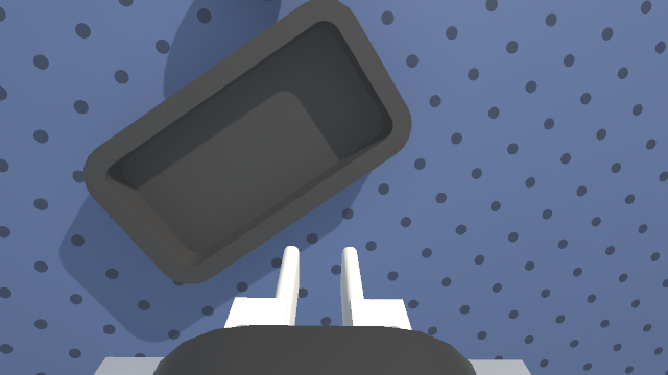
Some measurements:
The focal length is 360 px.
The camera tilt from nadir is 16 degrees.
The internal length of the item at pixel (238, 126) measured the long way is 11 cm.
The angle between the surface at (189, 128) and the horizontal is 0 degrees.
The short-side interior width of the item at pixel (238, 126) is 5 cm.
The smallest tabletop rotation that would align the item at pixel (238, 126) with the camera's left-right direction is 33 degrees.
